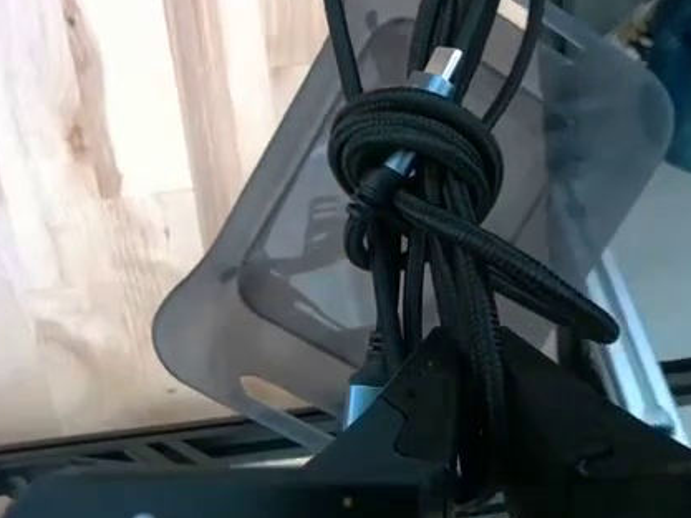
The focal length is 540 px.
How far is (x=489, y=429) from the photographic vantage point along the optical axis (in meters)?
0.082

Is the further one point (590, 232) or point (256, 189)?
point (256, 189)

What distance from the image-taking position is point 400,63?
0.275 metres

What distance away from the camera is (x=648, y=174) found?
8.31 inches

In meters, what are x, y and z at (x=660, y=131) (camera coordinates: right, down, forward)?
(0.129, -0.053, 0.205)

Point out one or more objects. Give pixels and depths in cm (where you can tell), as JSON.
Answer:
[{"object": "strands", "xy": [479, 340]}, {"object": "grey translucent bin", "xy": [244, 313], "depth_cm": 30.8}, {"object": "wrapped knot", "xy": [415, 164], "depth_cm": 10.5}]

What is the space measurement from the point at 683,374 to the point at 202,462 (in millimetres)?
272

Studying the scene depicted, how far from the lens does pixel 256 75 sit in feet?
0.931

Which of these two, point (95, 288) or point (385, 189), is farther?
point (95, 288)

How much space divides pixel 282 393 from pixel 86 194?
148 millimetres

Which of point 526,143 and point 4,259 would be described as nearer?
point 526,143

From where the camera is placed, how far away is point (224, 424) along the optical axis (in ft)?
1.016

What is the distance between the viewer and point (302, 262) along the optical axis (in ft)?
0.986

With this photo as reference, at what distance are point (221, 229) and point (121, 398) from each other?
0.120 metres

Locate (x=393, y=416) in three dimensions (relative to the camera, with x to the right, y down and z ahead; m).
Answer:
(0.006, 0.020, 0.067)

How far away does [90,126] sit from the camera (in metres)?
0.292

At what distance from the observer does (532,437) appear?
0.223 ft
